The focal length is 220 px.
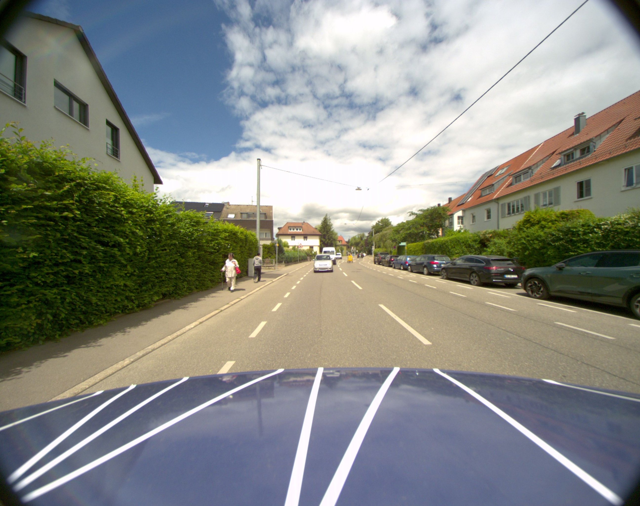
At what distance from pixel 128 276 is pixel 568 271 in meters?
11.8

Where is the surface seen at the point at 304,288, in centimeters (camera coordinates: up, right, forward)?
(-163, -85, 1112)

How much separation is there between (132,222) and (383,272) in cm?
1706

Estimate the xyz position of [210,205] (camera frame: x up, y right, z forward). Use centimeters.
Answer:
(845, -1864, 3781)

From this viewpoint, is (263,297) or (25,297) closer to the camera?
(25,297)

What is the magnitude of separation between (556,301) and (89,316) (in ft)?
43.1

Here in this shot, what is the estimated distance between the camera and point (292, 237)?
62331 mm

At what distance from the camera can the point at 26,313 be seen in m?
3.57

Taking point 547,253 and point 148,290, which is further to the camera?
point 547,253

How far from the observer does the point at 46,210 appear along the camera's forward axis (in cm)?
370

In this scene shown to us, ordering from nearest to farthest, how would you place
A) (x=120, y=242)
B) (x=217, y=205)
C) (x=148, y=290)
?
(x=120, y=242)
(x=148, y=290)
(x=217, y=205)

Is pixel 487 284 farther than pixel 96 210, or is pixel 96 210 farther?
pixel 487 284

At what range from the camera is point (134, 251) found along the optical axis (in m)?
5.46

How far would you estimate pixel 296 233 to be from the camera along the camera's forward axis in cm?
6206

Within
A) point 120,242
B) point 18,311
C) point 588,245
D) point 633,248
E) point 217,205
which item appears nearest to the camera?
point 18,311

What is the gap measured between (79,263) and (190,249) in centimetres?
360

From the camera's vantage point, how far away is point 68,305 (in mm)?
3924

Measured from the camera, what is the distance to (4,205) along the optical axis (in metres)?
3.15

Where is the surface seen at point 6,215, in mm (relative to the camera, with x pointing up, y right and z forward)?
(565, -4485, 3201)

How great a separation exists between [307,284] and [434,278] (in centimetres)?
853

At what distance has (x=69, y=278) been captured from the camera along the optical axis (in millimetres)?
4037

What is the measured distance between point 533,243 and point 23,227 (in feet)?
57.6

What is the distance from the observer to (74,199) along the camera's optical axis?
402cm
